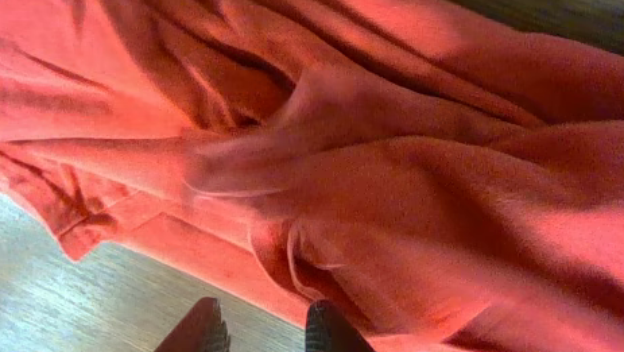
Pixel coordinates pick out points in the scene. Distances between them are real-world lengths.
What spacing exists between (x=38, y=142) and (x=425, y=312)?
16.2 centimetres

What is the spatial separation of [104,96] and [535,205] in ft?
0.433

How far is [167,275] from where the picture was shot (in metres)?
0.223

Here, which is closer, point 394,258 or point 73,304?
point 394,258

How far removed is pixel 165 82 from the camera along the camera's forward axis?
129mm

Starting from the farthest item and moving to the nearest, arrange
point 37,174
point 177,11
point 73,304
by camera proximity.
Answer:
point 73,304, point 37,174, point 177,11

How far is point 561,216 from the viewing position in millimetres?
122

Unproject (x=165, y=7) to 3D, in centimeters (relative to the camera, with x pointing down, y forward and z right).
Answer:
(-5.2, 12.8, -4.5)

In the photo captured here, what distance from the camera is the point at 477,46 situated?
0.132m

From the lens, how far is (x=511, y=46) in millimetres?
131

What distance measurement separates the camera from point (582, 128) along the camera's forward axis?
12.3 cm

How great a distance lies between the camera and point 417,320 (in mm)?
144

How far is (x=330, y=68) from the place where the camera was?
5.16 inches

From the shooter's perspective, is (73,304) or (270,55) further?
(73,304)

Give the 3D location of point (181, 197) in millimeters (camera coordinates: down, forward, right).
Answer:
(9, 174, -53)

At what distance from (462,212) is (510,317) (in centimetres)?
3.7

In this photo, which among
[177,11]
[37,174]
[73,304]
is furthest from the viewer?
[73,304]

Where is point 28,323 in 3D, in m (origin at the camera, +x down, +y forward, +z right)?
(0.098, 0.272, -0.187)

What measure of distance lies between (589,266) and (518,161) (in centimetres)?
3.4

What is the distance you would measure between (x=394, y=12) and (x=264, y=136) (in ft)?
0.177

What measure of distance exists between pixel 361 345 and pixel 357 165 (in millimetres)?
69

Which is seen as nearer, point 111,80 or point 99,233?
point 111,80

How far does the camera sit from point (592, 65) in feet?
0.426
